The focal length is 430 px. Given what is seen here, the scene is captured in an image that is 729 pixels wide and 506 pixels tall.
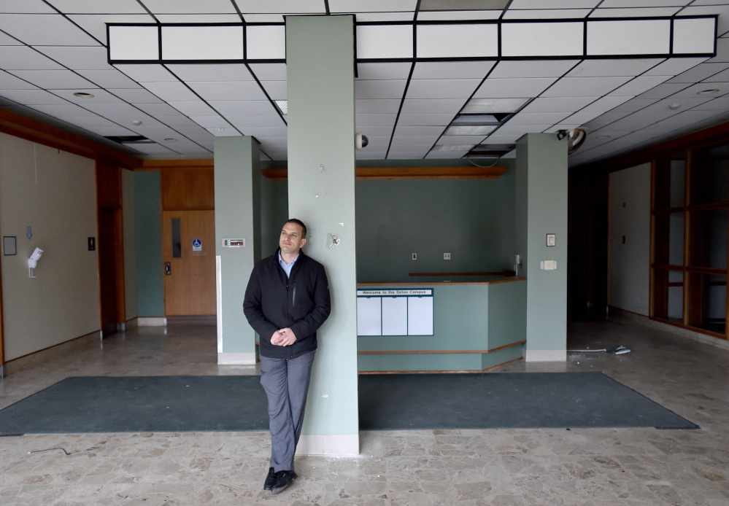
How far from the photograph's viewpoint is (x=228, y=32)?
131 inches

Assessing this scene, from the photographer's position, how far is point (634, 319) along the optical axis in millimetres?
8359

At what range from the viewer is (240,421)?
3.90m

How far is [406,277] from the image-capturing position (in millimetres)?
8117

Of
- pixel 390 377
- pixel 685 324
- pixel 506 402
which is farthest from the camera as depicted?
pixel 685 324

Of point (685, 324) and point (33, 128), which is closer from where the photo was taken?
point (33, 128)

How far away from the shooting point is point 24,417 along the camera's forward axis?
400 centimetres

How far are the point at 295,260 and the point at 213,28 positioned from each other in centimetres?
194

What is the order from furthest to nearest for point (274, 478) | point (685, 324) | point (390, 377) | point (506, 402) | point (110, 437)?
point (685, 324), point (390, 377), point (506, 402), point (110, 437), point (274, 478)

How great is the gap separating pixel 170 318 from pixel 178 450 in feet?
18.0

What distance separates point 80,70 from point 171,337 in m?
4.67

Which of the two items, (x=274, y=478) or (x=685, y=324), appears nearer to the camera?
(x=274, y=478)

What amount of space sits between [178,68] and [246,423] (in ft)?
10.1

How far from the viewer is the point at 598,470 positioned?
9.89 feet

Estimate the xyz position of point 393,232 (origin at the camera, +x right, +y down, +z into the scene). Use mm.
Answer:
(553, -394, 8172)

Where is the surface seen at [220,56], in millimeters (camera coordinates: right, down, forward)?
(-1118, -1530, 3355)

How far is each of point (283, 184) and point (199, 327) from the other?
3.15 metres

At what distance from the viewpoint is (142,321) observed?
8406 millimetres

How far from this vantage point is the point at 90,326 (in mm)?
7012

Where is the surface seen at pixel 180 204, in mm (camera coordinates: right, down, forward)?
(-3511, -927, 8234)

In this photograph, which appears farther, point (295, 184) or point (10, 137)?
point (10, 137)

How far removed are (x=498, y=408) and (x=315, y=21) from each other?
3729 millimetres

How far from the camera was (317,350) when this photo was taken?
321 centimetres
